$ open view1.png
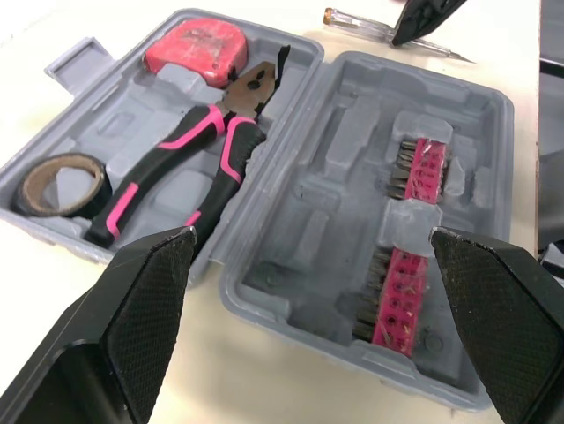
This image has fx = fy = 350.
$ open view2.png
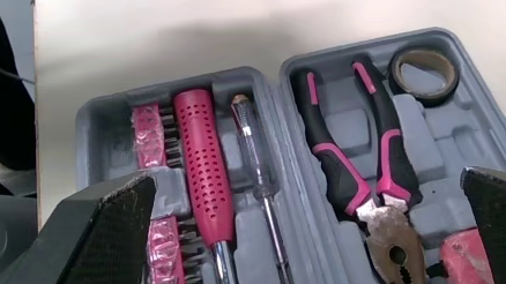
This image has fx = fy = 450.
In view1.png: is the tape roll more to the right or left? Left.
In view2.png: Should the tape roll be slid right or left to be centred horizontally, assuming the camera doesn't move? Left.
